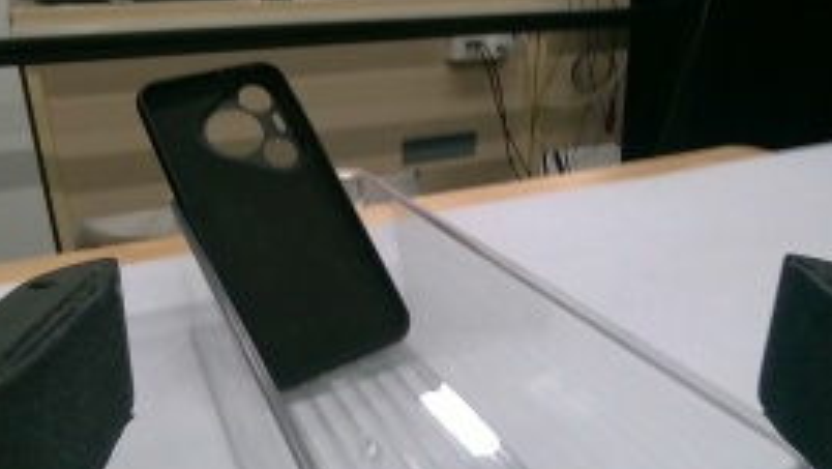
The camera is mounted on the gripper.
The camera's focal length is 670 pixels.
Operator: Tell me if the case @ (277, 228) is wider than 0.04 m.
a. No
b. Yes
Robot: b
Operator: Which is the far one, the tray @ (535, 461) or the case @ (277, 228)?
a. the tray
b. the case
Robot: b
